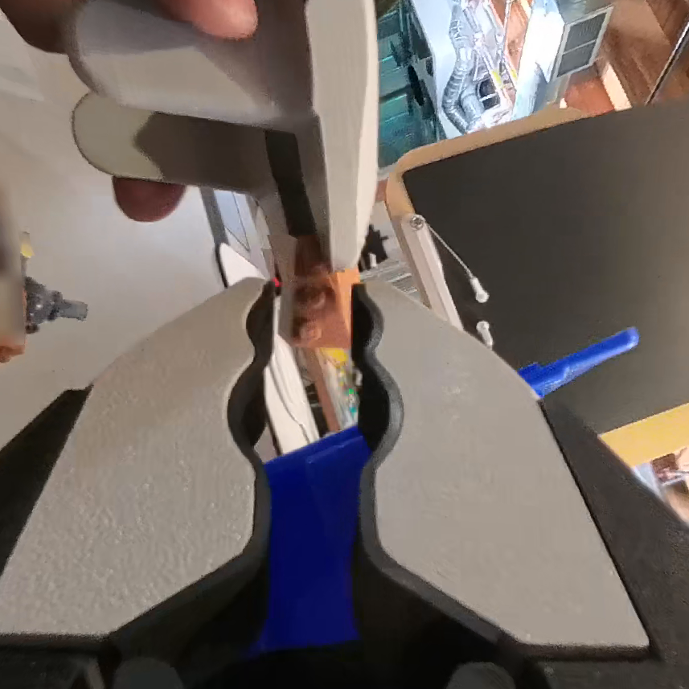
Question: Who's closer to the camera, the spot at pixel (621, 280) or the spot at pixel (215, 413)? Answer in a sentence.
Answer: Of the spot at pixel (621, 280) and the spot at pixel (215, 413), the lower depth value goes to the spot at pixel (215, 413).

Question: What depth would a depth sensor at the camera report for the spot at pixel (538, 592)? Answer in a sentence.
Answer: The distance from the camera to the spot at pixel (538, 592) comes out to 7.0 cm.

Question: Find out if the spot at pixel (303, 316) is farther than 6 cm from the camera
Yes or no?
Answer: Yes.

Question: Camera distance of the spot at pixel (593, 169)? Answer in a sentence.
Answer: From the lens, the spot at pixel (593, 169) is about 64.0 cm away.

Question: i need the depth for the spot at pixel (103, 613)
Answer in a sentence.
Answer: Along the camera's viewing axis, the spot at pixel (103, 613) is 6.5 cm out.

